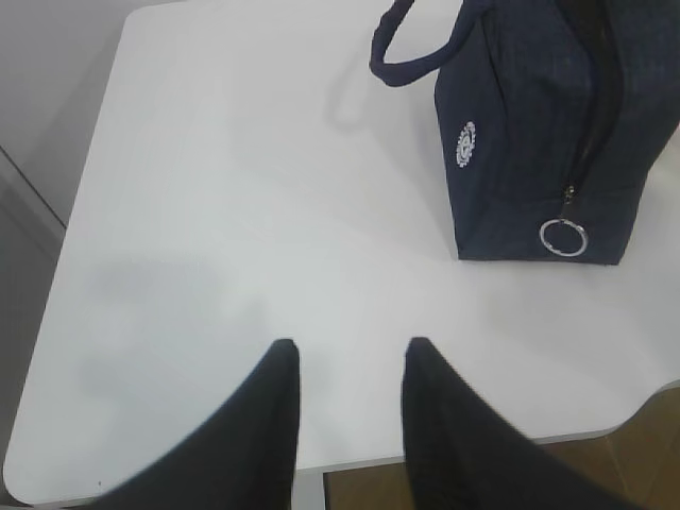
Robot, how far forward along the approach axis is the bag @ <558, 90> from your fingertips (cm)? Around 20 cm
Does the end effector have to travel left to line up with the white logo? No
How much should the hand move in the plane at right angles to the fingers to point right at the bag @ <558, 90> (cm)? Right 12 cm and up 4 cm
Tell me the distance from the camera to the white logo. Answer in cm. Around 39 cm
